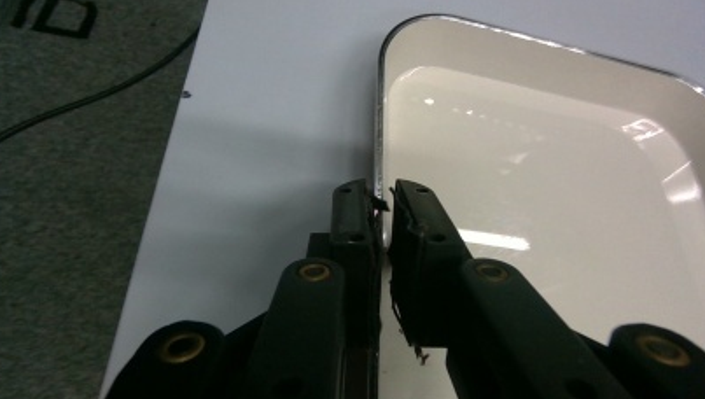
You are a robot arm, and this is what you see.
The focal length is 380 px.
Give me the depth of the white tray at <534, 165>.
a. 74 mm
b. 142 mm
b
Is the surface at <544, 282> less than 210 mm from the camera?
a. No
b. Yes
b
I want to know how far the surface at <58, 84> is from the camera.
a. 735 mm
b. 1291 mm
a
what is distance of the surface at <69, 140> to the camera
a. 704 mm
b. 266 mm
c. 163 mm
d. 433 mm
a
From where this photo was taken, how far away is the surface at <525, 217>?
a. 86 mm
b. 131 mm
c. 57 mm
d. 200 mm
b
